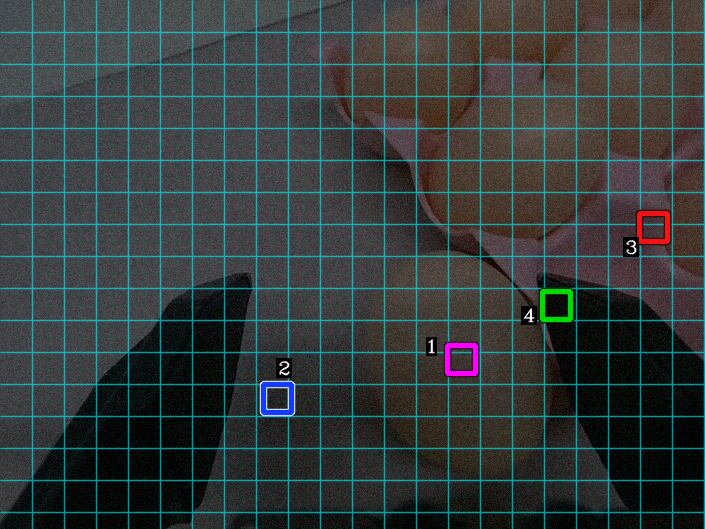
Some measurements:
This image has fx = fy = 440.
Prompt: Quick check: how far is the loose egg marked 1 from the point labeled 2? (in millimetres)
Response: 47

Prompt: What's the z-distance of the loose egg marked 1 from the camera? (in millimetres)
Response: 81

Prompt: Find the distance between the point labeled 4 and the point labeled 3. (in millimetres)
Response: 44

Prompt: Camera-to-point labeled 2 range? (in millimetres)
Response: 104

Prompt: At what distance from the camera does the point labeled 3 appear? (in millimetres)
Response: 110

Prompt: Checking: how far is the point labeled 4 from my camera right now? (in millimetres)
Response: 90

